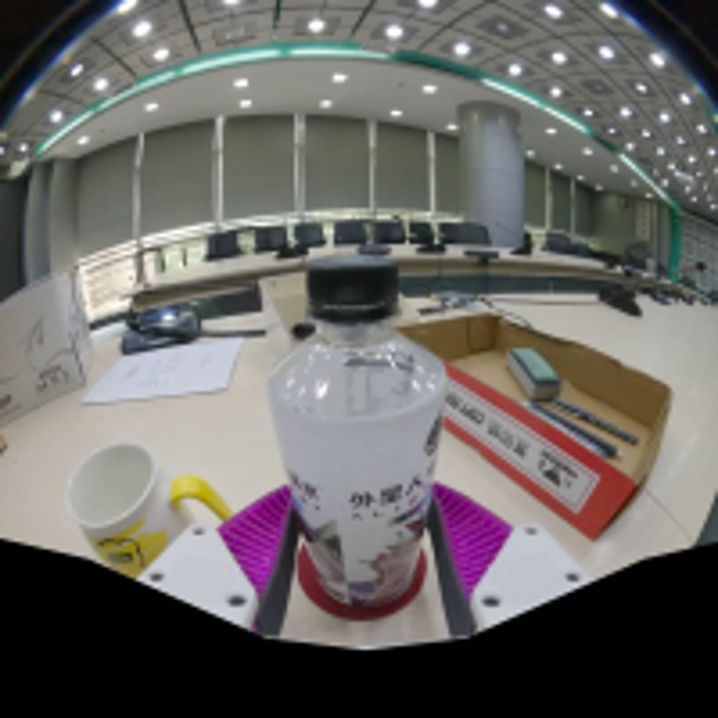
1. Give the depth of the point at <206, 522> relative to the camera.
21 centimetres
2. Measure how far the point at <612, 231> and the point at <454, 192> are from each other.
529 centimetres
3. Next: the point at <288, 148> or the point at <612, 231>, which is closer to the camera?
the point at <288, 148>
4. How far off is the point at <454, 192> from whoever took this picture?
575 centimetres
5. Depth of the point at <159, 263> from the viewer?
398 centimetres
